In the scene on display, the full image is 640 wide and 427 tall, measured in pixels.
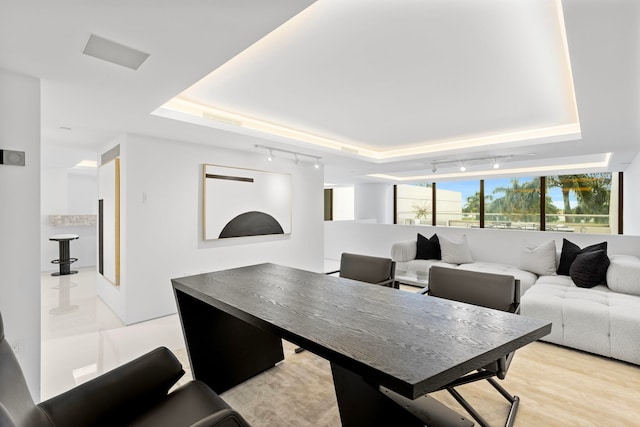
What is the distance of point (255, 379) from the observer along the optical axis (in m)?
2.48

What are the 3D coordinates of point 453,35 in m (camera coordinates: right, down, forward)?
(0.80, -1.06, 1.91)

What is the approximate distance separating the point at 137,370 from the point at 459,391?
2.10 m

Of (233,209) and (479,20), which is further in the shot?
(233,209)

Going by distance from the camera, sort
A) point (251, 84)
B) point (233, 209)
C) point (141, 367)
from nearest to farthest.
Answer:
point (141, 367)
point (251, 84)
point (233, 209)

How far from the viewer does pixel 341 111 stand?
11.1 feet

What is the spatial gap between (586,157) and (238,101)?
18.7ft

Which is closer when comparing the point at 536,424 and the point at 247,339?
the point at 536,424

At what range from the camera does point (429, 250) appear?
5289 mm

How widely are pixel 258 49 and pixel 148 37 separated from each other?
70 cm

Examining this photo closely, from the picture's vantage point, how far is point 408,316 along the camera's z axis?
58.6 inches

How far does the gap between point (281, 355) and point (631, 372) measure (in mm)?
2858

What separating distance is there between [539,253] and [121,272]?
5.21 m

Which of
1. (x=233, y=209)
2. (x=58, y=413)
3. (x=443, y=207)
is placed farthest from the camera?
(x=443, y=207)

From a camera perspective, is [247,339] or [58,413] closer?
[58,413]

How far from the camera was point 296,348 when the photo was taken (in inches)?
118

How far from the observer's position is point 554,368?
2660mm

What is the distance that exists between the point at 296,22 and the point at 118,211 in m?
3.08

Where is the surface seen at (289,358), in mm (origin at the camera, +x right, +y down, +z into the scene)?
(-269, 1278, 2826)

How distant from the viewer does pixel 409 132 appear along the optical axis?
166 inches

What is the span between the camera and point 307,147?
4371 mm

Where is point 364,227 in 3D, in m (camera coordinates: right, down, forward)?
(0.95, 0.30, 6.87)

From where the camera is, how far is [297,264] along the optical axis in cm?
551
